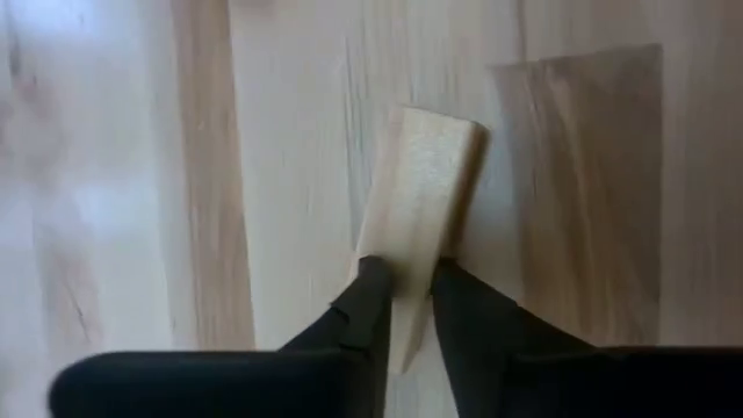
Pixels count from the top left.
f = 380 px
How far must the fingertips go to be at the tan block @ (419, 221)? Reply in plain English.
Straight-line range from the fingertips to the tan block @ (419, 221): 0.8 in.
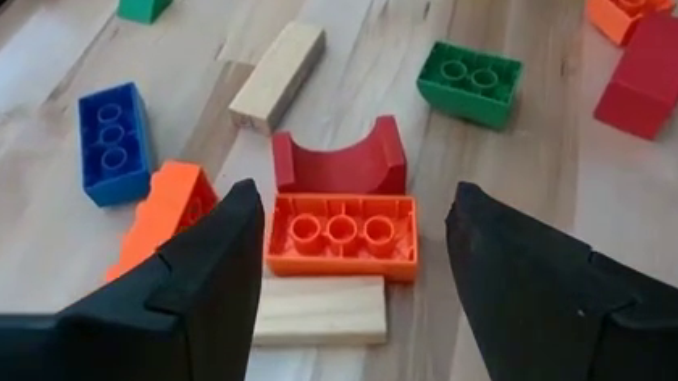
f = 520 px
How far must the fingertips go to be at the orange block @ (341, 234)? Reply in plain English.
Straight-line range from the fingertips to the orange block @ (341, 234): 5.0 in.
